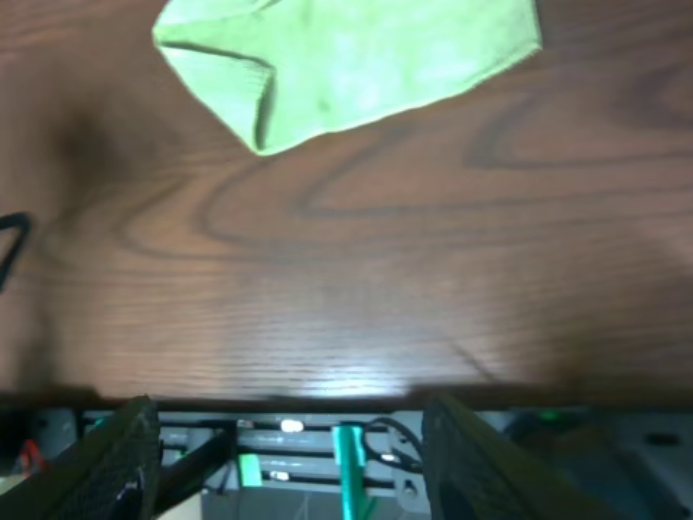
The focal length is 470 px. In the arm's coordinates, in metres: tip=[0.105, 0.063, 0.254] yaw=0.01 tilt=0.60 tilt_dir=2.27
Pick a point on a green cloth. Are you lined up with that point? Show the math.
Green cloth: pixel (303, 67)
Spot straight below the gripper: (434, 313)
Gap right in the image ≈ -0.100 m
Gap up in the image ≈ 0.196 m
Image right, in the arm's axes = (cos(yaw), sin(yaw)) = (cos(0.01), sin(0.01)) = (1.000, 0.010)
Image up, in the arm's axes = (-sin(yaw), cos(yaw)) = (-0.010, 1.000)
Move = gap right × image right + gap up × image up = -0.100 × (1.000, 0.010) + 0.196 × (-0.010, 1.000) = (-0.102, 0.195) m
Goal = tip + move = (0.105, 0.063) + (-0.102, 0.195) = (0.003, 0.258) m
Length of the move = √((-0.102)² + 0.195²) = 0.220 m
Lined up (within 0.02 m)? 0.220 ≥ 0.02, so no
